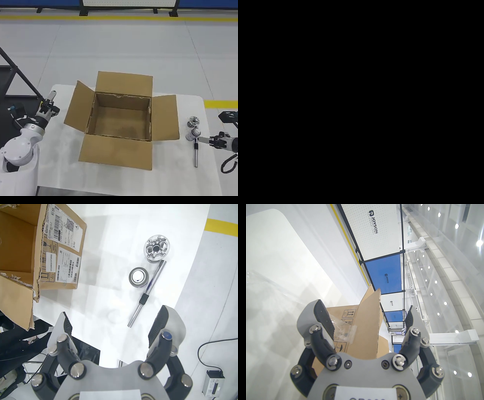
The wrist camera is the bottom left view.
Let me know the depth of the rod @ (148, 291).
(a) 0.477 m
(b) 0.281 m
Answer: (b) 0.281 m
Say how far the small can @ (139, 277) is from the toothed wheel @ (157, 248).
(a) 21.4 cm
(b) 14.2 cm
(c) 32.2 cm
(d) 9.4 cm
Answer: (d) 9.4 cm
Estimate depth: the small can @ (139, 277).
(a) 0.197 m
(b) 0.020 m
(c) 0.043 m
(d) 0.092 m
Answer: (a) 0.197 m
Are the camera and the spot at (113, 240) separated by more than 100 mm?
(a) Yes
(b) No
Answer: (a) Yes
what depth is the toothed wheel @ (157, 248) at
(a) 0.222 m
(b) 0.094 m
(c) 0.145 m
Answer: (a) 0.222 m
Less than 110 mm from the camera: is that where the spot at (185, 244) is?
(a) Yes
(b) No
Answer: (b) No
